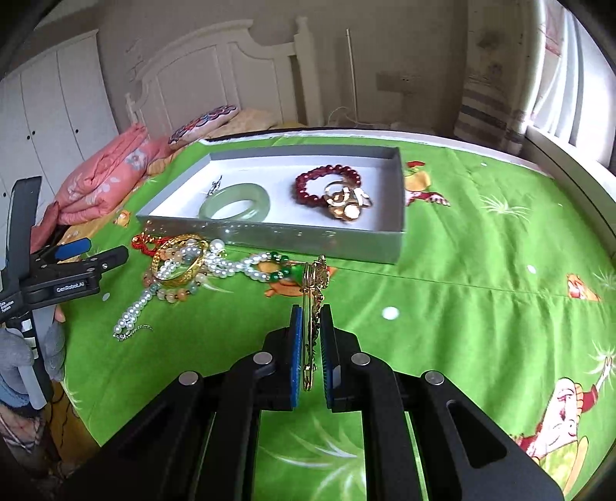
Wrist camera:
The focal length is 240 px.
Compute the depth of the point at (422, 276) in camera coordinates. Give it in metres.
0.160 m
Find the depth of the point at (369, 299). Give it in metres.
0.155 m
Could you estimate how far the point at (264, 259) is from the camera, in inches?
7.3 in
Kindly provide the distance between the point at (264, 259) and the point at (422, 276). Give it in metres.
0.121 m
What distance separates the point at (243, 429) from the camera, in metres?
0.045 m
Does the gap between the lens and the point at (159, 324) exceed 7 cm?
yes
